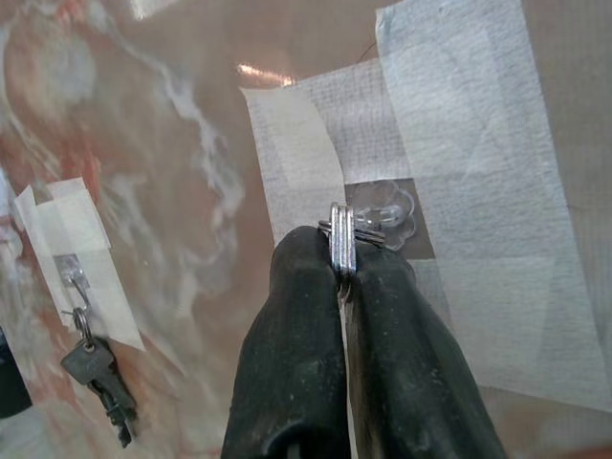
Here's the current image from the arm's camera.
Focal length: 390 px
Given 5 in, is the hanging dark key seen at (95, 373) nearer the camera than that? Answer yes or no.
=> no
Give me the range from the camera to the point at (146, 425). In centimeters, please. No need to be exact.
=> 25 cm
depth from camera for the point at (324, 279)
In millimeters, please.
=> 78 mm
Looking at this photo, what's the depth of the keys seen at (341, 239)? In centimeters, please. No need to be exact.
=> 11 cm
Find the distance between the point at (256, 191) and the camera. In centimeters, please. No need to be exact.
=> 14 cm
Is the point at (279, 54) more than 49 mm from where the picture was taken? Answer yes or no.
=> yes
